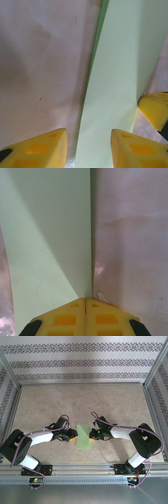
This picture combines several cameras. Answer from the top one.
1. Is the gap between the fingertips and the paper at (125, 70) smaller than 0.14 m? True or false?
true
